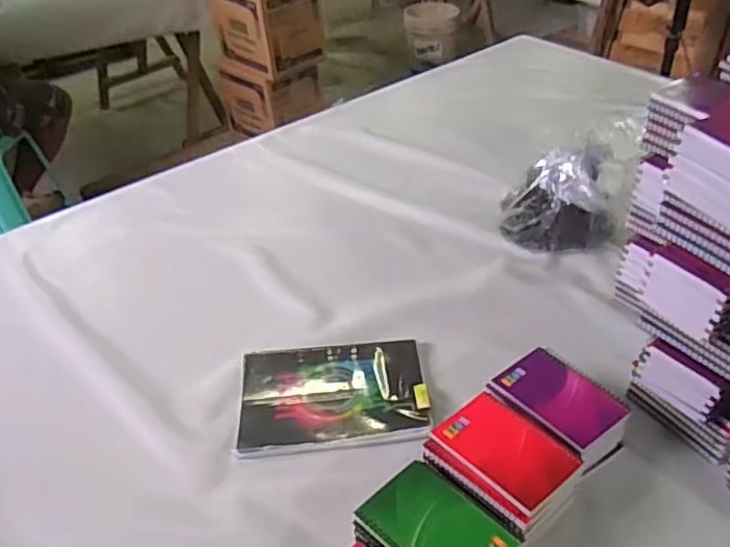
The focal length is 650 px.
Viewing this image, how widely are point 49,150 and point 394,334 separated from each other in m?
1.62

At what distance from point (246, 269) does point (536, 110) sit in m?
0.76

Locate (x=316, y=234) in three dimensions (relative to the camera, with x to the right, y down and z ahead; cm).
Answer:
(-7.2, -5.9, 105.6)

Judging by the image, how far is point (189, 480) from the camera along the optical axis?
2.279 ft

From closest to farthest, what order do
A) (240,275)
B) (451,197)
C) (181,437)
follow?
(181,437) → (240,275) → (451,197)

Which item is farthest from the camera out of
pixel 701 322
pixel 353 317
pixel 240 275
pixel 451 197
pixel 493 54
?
pixel 493 54

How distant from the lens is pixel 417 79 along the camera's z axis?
4.826ft

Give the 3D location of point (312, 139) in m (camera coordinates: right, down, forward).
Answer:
(-0.093, -0.249, 1.267)

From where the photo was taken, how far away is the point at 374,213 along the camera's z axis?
3.582 feet

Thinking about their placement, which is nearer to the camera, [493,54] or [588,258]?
[588,258]

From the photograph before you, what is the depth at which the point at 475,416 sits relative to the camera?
0.64 meters

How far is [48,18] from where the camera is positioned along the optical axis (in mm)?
2283

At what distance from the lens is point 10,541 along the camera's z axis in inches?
25.72

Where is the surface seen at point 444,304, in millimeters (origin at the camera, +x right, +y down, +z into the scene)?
(111, 44, 874)

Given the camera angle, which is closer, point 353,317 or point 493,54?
point 353,317

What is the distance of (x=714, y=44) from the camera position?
2254mm

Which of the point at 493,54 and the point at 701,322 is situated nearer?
the point at 701,322

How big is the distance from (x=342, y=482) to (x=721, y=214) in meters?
0.45

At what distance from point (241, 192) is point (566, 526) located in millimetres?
768

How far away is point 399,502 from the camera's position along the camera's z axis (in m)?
0.58

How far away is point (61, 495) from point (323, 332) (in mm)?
343

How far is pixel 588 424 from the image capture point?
61.2cm

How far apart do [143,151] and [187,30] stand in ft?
1.77
